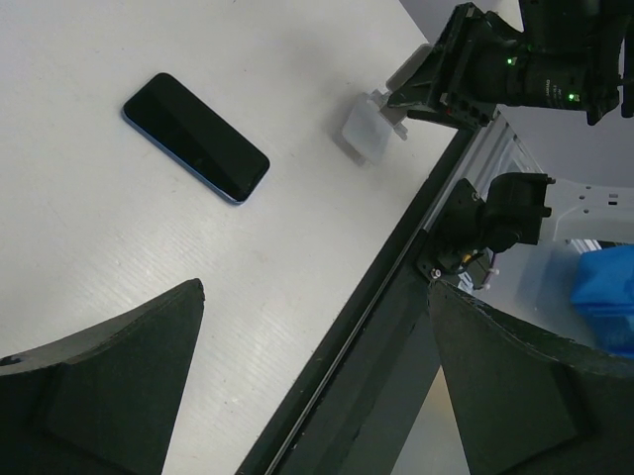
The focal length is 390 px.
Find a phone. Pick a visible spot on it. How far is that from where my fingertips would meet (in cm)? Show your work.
Where the fingertips would meet: pixel (315, 288), depth ≈ 14.9 cm
Phone: pixel (163, 111), depth ≈ 38.4 cm
Forward = object depth - fingertip depth = 38.4 - 14.9 = 23.5 cm
Right of the fingertips ≈ -15.3 cm
Down from the fingertips ≈ -14.9 cm
Total distance = √(forward² + right² + down²) = √(23.5² + (-15.3)² + (-14.9)²) = 31.8 cm
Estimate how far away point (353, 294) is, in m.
0.479
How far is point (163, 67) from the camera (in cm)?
39.9
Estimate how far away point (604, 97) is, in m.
0.308
